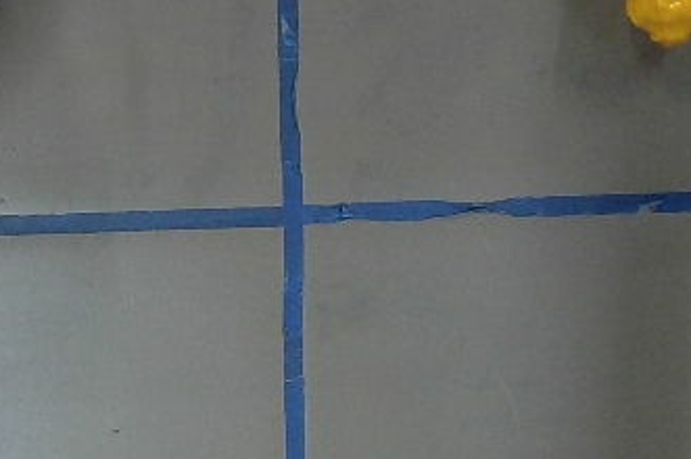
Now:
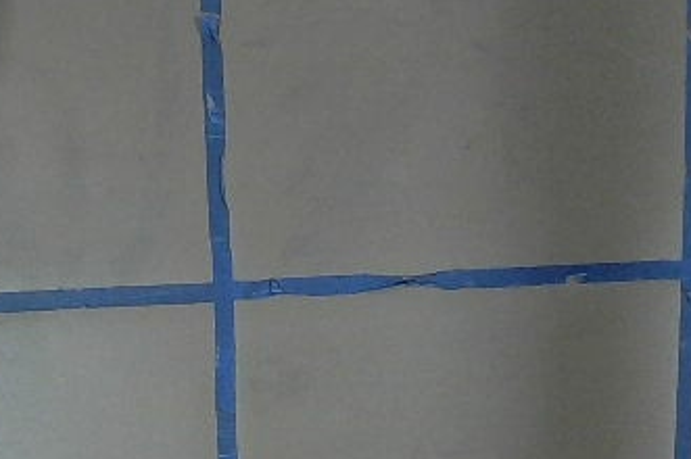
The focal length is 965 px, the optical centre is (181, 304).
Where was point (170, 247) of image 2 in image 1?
[241, 170]
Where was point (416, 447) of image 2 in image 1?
[483, 375]
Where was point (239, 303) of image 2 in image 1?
[308, 227]
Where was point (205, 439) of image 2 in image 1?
[272, 363]
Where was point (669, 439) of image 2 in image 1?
out of view
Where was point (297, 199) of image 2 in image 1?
[369, 123]
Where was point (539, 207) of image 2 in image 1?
[613, 134]
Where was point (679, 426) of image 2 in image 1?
out of view
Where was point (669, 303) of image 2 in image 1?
out of view
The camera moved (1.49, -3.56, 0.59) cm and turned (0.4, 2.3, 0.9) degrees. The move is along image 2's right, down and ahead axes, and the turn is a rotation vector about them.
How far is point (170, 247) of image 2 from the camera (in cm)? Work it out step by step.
Match in image 1: (241, 170)
Lens distortion: small
Corrected for the turn = (241, 170) rotated by (-0.4, -2.3, -0.9) degrees = (200, 176)
Parallax in y = 176 − 247 = -71 px
Pixels from centre = 176 − 304 = -128 px
Depth = (focal length × move down − pixels from centre × move ahead) / parallax = (965 × (-3.56) − (-128) × 0.59) / (-71) = (-3435.4 − (-75.52)) / (-71) = -3359.88 / (-71) = 47.3 cm
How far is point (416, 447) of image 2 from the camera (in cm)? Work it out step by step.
Match in image 1: (483, 375)
Lens distortion: small
Corrected for the turn = (483, 375) rotated by (-0.4, -2.3, -0.9) degrees = (442, 377)
Parallax in y = 377 − 447 = -70 px
Pixels from centre = 377 − 304 = 73 px
Depth = (focal length × move down − pixels from centre × move ahead) / parallax = (965 × (-3.56) − 73 × 0.59) / (-70) = (-3435.4 − 43.07) / (-70) = -3478.47 / (-70) = 49.7 cm
